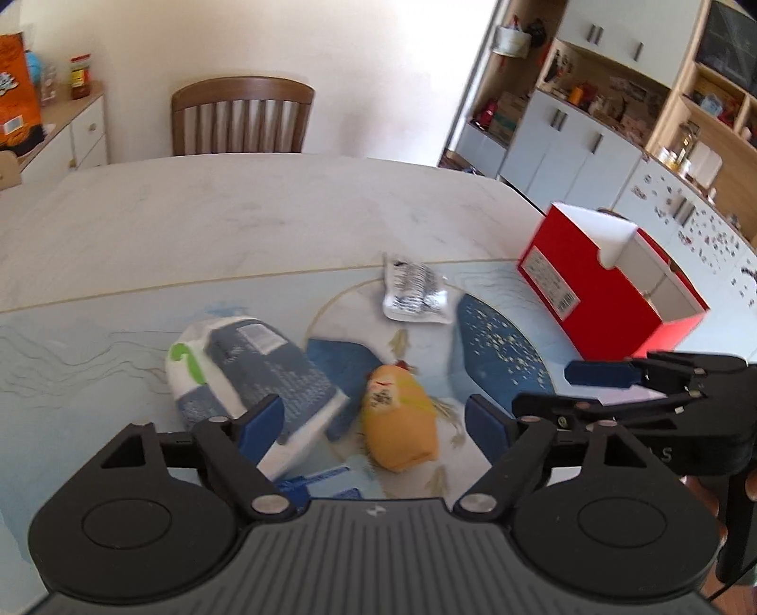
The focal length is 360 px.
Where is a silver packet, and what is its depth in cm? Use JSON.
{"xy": [416, 295], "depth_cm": 34.3}
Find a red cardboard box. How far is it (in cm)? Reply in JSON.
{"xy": [611, 287], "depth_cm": 32.7}
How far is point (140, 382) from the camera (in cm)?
22.1
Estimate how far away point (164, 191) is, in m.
0.39
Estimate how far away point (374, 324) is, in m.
0.33
